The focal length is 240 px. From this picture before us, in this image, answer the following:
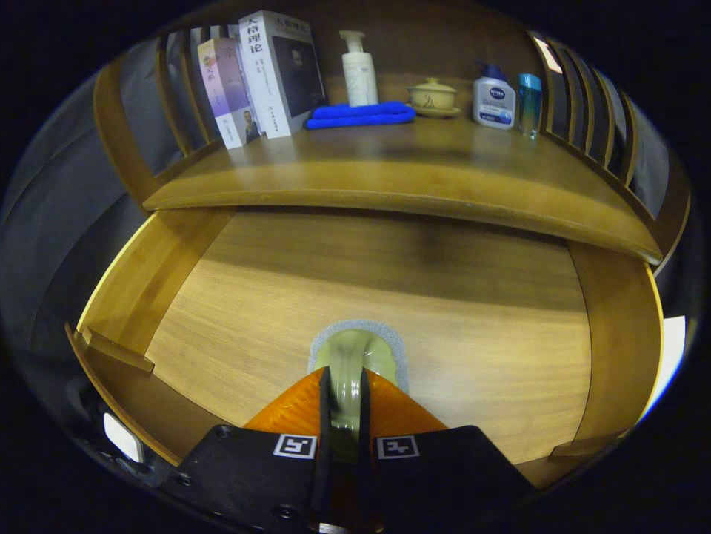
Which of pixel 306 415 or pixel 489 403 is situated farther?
pixel 489 403

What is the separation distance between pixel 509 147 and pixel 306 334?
0.968 ft

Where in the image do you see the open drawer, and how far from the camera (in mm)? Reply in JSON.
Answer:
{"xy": [389, 297], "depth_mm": 212}

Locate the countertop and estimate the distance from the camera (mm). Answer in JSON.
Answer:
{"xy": [389, 174], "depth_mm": 146}

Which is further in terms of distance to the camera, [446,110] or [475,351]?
[446,110]

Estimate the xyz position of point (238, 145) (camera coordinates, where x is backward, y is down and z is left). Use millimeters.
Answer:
(-263, -191, 156)

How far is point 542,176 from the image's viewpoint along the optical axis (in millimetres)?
140

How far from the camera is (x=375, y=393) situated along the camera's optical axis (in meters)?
0.10

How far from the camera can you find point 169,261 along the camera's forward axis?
23.8 centimetres

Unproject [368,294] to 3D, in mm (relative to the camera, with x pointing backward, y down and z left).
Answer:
(-218, 28, -12)

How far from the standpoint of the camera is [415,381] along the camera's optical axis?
6.23 inches

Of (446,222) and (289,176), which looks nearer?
(289,176)

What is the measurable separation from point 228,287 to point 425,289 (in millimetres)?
205

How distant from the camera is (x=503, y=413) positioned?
0.412 ft

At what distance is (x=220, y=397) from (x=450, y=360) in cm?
19.6

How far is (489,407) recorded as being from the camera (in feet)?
0.43

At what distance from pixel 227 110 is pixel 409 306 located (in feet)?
1.12

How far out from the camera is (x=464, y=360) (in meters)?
0.16

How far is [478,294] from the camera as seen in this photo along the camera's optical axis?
202 mm
